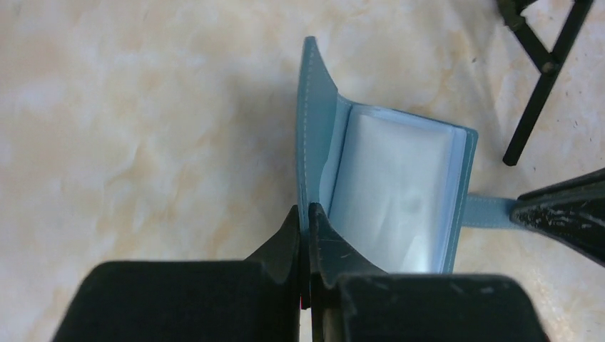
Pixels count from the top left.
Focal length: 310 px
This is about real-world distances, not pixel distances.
- straight-line distance the point at (578, 16) to the point at (431, 213): 13.4 cm
- the point at (58, 87) range from camera: 15.2 cm
- viewer distance to the point at (219, 132): 17.0 cm
